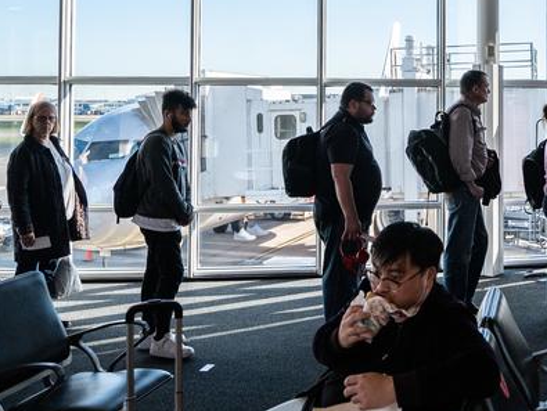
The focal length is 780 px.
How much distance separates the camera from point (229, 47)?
8.60m

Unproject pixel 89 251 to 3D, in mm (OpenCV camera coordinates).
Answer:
(-2074, 515, 8715)

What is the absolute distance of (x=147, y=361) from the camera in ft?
15.4

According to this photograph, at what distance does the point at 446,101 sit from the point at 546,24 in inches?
57.2

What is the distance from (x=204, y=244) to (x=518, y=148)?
3.85 metres

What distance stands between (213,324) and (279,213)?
9.00 ft

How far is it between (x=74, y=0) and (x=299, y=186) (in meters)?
5.09

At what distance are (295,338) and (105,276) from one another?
3.49 metres

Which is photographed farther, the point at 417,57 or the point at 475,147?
the point at 417,57

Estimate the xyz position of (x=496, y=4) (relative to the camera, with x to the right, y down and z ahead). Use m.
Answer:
(2.38, -2.14, 8.53)

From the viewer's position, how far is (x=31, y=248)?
14.7ft

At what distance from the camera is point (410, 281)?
1.97 m

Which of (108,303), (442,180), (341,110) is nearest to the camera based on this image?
(341,110)

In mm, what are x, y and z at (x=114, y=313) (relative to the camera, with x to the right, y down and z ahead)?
(-1354, 918, 6573)

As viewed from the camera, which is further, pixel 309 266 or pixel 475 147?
pixel 309 266

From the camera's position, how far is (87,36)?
27.7 ft

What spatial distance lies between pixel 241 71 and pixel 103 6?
5.41 ft

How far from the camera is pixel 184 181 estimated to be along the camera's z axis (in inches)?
190

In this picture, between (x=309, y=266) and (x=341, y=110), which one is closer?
(x=341, y=110)

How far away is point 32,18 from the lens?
842 centimetres

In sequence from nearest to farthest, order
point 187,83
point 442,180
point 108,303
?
1. point 442,180
2. point 108,303
3. point 187,83

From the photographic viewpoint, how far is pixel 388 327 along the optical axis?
2.03 m

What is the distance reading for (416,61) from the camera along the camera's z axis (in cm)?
896
